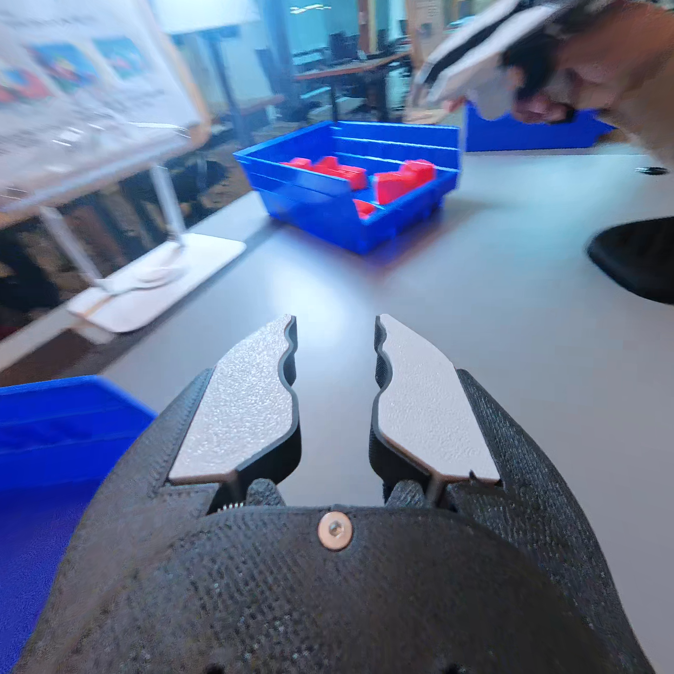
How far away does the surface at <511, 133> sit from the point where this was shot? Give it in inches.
about 24 inches
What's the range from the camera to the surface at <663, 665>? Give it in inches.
about 5 inches
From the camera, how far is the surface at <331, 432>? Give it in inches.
about 9 inches
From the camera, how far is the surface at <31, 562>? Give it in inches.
about 8 inches
